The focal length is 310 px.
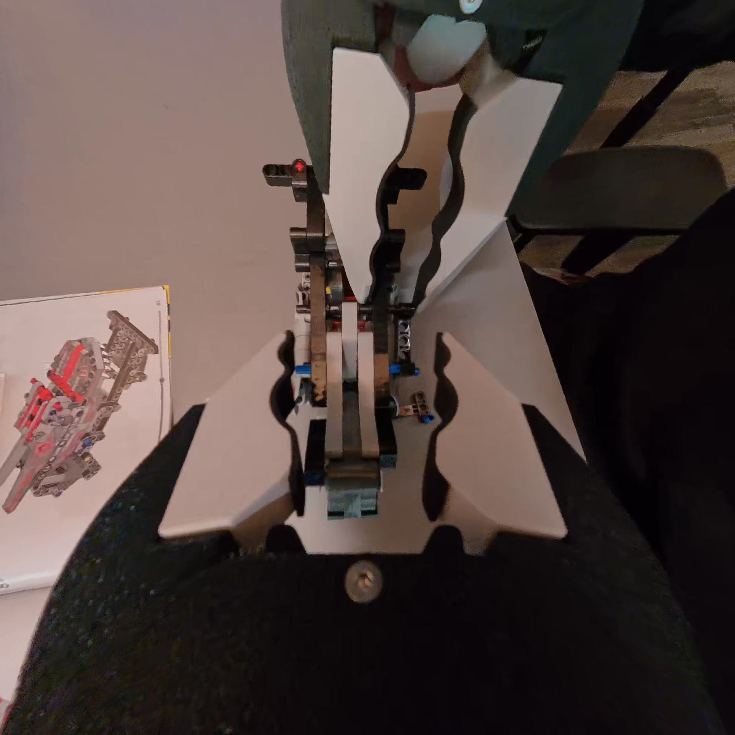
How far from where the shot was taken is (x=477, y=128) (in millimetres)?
101

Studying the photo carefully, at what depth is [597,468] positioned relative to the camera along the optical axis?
0.771 feet

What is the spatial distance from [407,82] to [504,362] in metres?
0.18

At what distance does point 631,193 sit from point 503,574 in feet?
1.37

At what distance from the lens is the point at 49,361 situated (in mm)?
217

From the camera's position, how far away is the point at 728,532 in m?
0.18

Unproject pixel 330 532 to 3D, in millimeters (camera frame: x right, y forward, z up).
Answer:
(-25, 210, -111)

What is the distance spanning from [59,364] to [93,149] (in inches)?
6.99

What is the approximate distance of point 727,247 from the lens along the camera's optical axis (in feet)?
0.66

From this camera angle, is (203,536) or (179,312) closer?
(203,536)

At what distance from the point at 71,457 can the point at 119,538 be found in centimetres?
20.4

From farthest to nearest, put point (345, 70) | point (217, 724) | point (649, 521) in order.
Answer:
1. point (649, 521)
2. point (345, 70)
3. point (217, 724)

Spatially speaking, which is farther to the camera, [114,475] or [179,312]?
[179,312]

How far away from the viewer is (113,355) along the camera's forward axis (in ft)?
0.73

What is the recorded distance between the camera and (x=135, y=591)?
0.171 feet

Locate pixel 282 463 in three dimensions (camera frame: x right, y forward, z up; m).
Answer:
(-0.020, 0.074, -0.023)

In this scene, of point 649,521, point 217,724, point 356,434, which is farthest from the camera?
point 649,521

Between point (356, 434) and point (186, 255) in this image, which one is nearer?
point (356, 434)

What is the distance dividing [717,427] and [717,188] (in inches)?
11.86

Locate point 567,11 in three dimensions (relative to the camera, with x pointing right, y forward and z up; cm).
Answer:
(5.0, 7.9, 9.0)

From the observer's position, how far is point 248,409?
0.09m

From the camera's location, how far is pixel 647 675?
0.143 feet

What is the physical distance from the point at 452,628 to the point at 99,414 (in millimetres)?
256
